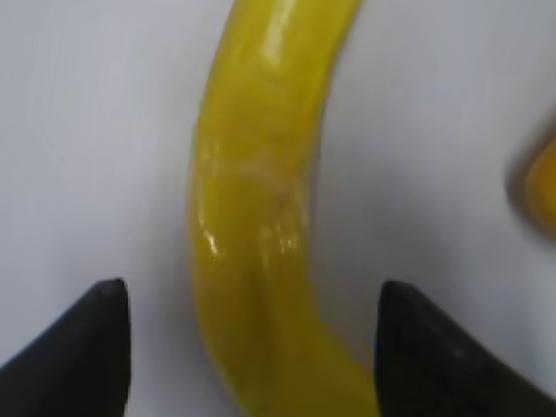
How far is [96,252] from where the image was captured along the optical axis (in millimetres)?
186

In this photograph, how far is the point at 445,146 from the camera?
19.4 centimetres

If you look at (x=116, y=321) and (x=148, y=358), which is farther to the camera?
(x=148, y=358)

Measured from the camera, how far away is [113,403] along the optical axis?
0.355 feet

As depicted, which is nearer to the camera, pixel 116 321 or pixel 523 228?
pixel 116 321

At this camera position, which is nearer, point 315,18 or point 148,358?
point 315,18

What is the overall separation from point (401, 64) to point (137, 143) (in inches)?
3.25

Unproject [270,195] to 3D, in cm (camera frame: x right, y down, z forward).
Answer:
(-0.2, -0.3, 16.3)

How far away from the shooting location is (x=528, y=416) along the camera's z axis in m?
0.080

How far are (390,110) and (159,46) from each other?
0.235ft

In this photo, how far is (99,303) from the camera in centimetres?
10.4

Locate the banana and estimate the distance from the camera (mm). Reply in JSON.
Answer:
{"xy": [271, 192], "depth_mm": 163}

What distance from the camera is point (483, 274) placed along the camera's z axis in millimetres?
201

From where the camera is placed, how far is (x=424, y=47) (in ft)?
0.620

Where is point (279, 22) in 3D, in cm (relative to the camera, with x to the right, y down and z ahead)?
(0.0, -4.8, 15.8)

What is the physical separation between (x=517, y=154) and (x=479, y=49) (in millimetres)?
34

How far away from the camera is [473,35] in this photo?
19.0cm
